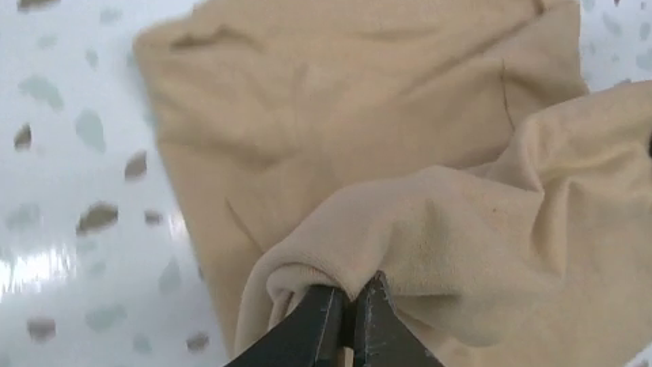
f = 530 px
Input: Work out how far the beige t-shirt at column 348, row 95 is from the camera's viewpoint.
Output: ~28.7 cm
Input: To get my fingers lined up with the beige t-shirt at column 348, row 95, which way and how far do I move sideways?
Output: left 1.0 cm
